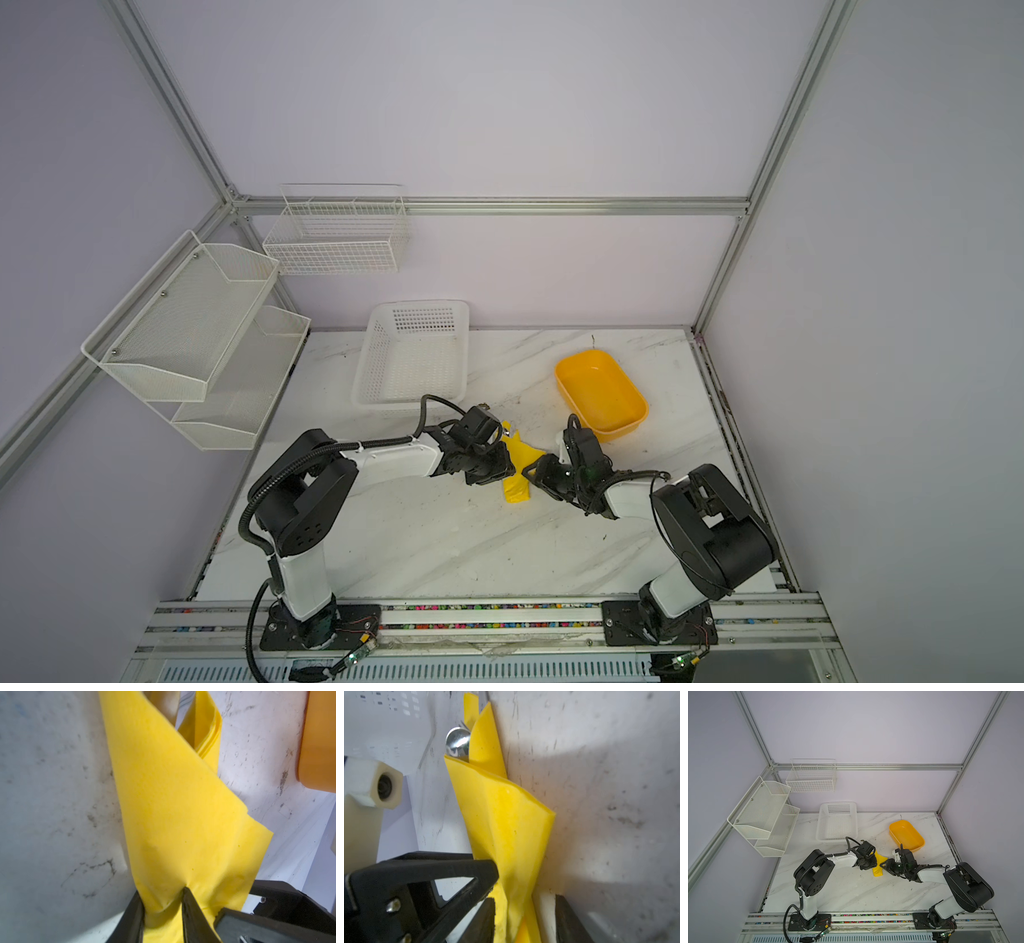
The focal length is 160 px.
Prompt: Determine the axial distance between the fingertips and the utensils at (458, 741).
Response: approximately 2.9 inches

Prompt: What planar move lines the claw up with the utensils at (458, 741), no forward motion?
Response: left 1.9 inches; up 3.1 inches

